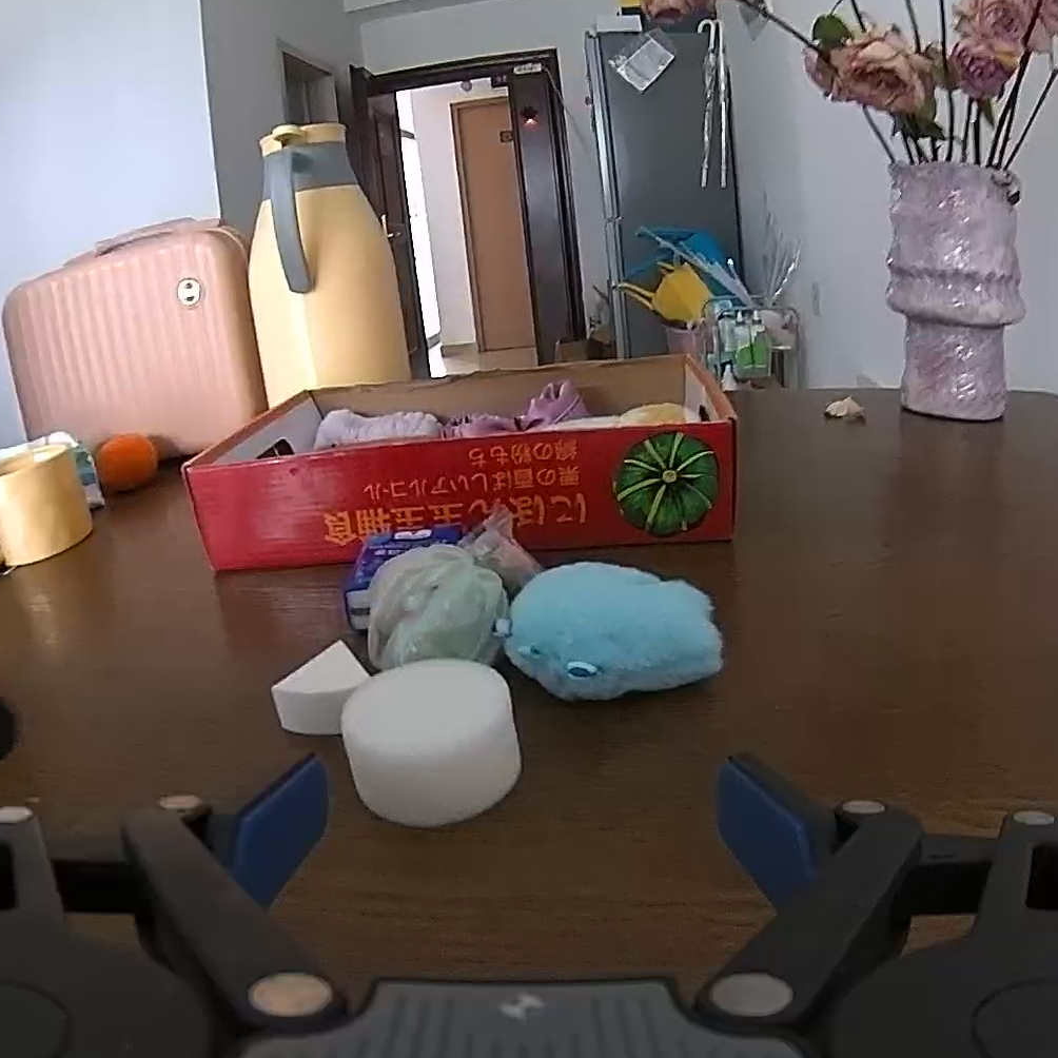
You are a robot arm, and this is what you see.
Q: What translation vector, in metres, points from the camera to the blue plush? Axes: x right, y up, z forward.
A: (0.027, -0.022, 0.302)
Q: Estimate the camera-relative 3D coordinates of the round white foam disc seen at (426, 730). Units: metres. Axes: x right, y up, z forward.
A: (-0.032, -0.051, 0.250)
